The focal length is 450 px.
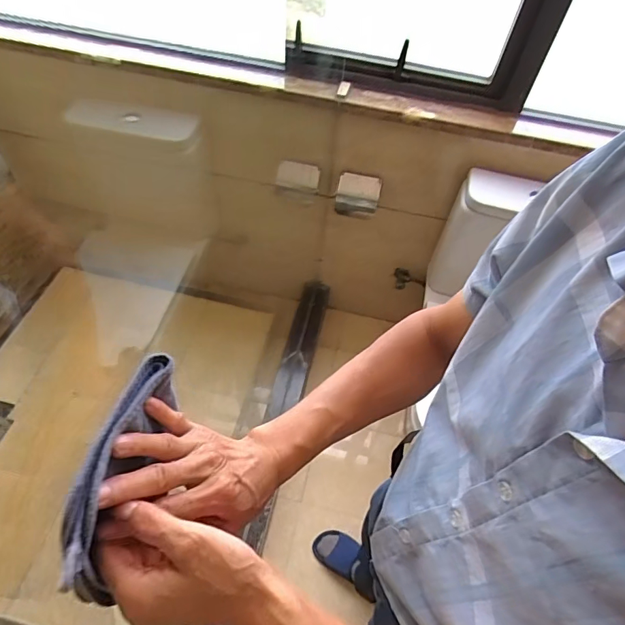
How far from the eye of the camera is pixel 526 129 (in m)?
1.21

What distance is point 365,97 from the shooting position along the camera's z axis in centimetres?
118.6

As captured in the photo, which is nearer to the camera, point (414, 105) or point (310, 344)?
point (414, 105)

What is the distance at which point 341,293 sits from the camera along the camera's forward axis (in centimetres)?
176.6

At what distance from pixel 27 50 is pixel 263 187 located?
2.455 ft

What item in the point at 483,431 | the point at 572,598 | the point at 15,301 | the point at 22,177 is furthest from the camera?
the point at 15,301

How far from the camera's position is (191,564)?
28.2cm

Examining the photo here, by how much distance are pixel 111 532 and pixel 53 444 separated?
1.40 metres

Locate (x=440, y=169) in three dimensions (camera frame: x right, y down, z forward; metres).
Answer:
(0.387, -0.433, 1.351)

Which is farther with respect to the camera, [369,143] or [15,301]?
[15,301]

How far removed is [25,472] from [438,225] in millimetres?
1531

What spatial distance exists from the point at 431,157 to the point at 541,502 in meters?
1.24

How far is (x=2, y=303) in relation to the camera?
1.75m

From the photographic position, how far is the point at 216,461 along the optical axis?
0.36 m

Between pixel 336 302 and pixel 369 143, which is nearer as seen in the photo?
pixel 369 143

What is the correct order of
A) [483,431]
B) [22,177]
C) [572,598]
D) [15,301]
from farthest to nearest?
1. [15,301]
2. [22,177]
3. [483,431]
4. [572,598]

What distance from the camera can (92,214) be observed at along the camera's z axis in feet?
6.07

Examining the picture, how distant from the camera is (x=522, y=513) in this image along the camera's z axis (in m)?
0.27

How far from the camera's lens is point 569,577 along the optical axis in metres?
0.23

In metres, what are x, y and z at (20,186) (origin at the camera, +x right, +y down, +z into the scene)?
(-1.066, -0.460, 1.624)

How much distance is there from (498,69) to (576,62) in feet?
0.59

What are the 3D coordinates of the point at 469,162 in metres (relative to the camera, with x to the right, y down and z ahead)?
(0.480, -0.459, 1.362)

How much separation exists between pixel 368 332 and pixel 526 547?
1557mm
